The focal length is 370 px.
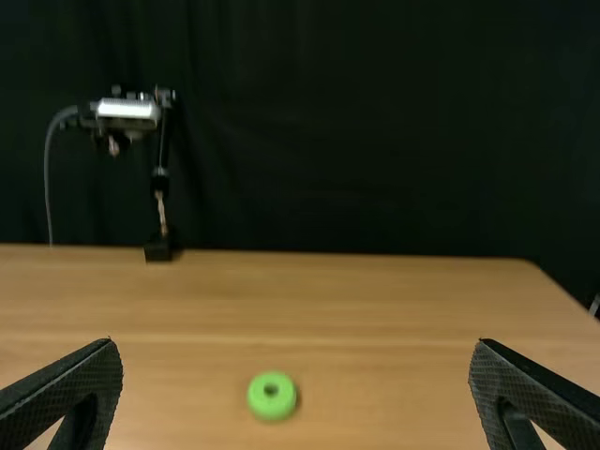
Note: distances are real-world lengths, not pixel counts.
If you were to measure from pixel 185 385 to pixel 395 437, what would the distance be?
0.771ft

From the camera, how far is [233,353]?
0.46 metres

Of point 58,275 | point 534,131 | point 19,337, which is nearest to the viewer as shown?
point 19,337

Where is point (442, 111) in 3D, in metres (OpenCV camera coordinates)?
(0.280, -0.218, 0.681)

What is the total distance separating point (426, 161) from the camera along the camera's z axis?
0.72m

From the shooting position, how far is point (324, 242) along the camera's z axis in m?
0.81

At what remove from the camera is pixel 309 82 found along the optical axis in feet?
2.23

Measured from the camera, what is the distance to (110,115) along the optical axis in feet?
1.63

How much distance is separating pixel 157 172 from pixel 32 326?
12.05 inches

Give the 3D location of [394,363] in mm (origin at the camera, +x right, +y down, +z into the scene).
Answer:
(126, 172, 456)

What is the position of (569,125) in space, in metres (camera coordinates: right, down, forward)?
(0.515, -0.190, 0.672)

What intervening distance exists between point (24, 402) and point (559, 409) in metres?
0.09

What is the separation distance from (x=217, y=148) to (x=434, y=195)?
454 millimetres

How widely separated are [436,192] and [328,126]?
259 millimetres

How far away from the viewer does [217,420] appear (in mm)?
377

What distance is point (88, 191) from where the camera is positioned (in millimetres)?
790

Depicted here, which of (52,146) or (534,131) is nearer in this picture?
(534,131)

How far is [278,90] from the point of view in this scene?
2.262 ft

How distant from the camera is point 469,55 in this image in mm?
641

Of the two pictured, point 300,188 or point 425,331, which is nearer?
point 425,331

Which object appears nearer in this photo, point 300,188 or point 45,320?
point 45,320

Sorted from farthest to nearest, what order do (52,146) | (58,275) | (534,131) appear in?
(52,146), (534,131), (58,275)

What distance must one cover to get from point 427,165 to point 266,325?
0.45 m
